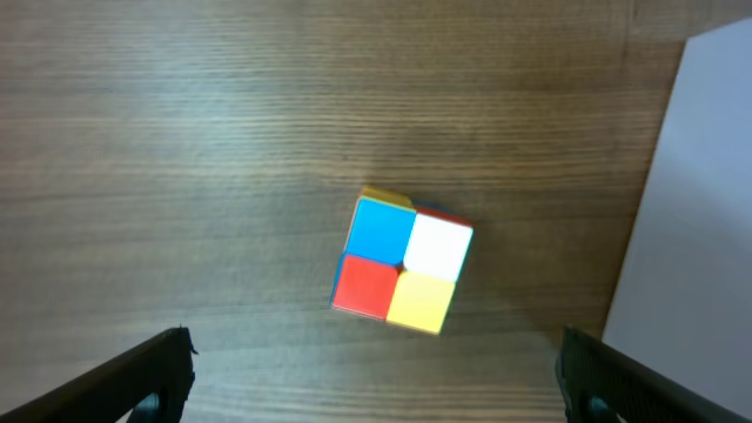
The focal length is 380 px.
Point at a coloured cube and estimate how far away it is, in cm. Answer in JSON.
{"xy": [408, 239], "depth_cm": 15.7}
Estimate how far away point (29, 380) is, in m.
0.226
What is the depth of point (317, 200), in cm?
20.6
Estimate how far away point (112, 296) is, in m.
0.216
